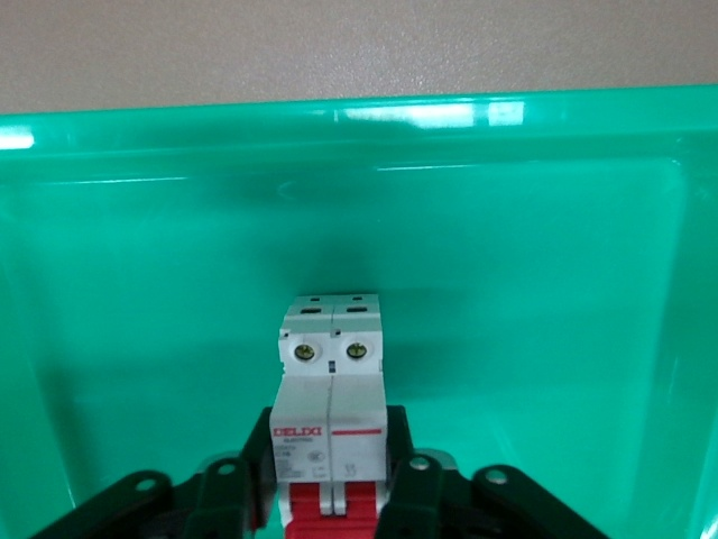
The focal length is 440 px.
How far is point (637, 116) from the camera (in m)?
0.15
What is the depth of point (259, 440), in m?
0.13
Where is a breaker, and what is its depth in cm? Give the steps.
Pixel: (328, 421)
Endpoints: (270, 418), (386, 416)
Size in pixels = sqrt((386 - 270)**2 + (418 - 416)**2) = 116 px
Real size ~ 3.6 cm
Depth = focal length * real size / size in pixels = 440 * 3.6 / 116 = 13.7 cm
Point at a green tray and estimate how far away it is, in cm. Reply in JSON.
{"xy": [532, 233], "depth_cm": 18.2}
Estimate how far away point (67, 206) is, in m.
0.17
